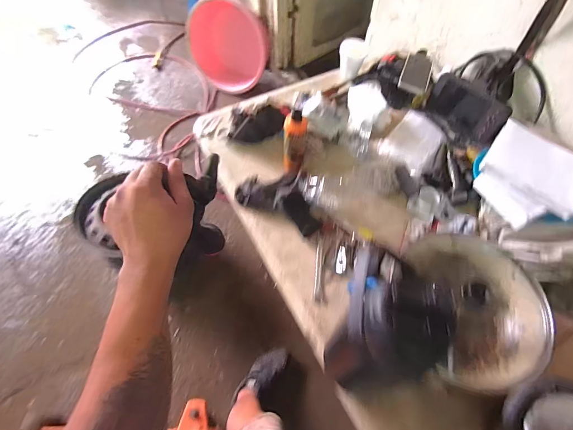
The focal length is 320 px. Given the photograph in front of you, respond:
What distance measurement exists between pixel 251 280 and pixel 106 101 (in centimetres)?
176.6

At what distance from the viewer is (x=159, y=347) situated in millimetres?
348

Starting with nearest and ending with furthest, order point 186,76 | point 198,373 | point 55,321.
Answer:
point 198,373
point 55,321
point 186,76

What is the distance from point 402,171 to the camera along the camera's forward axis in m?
0.808

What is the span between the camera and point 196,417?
1.138 meters

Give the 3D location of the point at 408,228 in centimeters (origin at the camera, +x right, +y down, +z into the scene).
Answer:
(29.0, 3.1, 75.0)

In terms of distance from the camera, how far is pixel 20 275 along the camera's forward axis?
1.533 meters

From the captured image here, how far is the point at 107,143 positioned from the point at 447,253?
2.290 metres

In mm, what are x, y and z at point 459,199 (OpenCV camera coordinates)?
(426, -38, 767)

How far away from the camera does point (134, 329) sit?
335 mm

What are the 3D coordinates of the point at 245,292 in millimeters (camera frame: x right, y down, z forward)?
(-174, 343, 1445)

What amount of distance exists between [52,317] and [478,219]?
66.16 inches

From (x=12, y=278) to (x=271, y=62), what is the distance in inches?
71.36

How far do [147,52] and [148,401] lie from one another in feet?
8.819

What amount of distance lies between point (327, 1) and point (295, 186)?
1.720 m

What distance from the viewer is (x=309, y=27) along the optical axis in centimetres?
198.2

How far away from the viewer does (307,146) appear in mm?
803

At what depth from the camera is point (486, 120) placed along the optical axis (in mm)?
824

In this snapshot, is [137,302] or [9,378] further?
[9,378]

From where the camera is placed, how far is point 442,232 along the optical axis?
2.465ft

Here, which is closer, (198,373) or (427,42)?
(427,42)

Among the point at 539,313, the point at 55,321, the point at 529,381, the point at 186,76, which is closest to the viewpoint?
the point at 529,381
